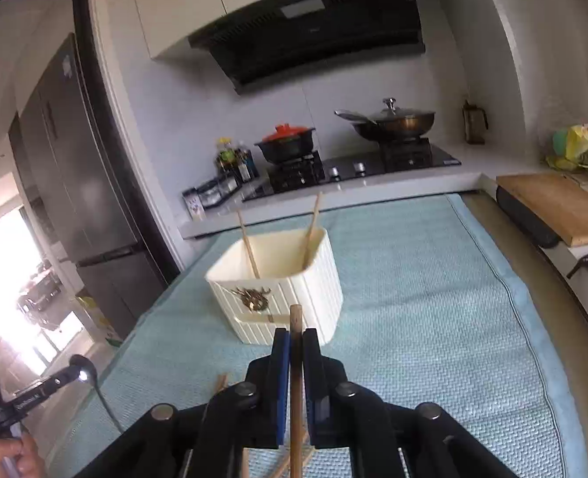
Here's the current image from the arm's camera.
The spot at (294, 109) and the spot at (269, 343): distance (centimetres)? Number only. 113.1
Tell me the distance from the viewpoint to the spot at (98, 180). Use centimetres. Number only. 86.9
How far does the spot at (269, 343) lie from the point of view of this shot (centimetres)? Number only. 37.6
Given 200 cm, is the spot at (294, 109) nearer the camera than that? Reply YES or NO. YES
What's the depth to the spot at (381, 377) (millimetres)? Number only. 274
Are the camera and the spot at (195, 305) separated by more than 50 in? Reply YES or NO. NO
